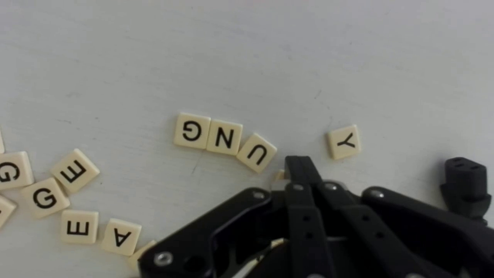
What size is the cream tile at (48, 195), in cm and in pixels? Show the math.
Actual size ≈ 2.0 cm
Edge pixels: (27, 205), (62, 190)
Size in the image = sqrt((62 - 27)^2 + (205 - 190)^2) = 38 px
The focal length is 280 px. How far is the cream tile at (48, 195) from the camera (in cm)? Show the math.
Distance from the camera = focal length * actual size / size in the image = 280 * 2.0 / 38 = 14.7 cm
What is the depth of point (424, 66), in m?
0.179
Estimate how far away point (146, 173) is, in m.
0.165
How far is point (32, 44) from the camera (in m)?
0.149
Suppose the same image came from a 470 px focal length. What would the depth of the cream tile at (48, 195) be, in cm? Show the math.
Distance from the camera = focal length * actual size / size in the image = 470 * 2.0 / 38 = 24.7 cm
